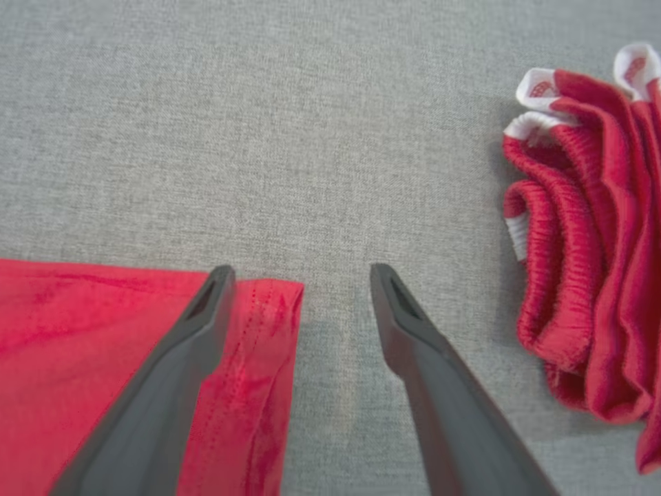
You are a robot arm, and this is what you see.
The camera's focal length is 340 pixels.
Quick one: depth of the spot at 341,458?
13.0 cm
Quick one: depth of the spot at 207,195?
13.5 cm
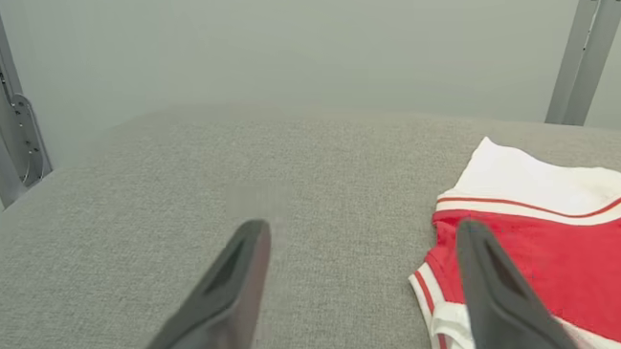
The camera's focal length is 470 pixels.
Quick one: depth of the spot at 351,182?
37.2 cm
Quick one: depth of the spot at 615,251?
28.4 cm
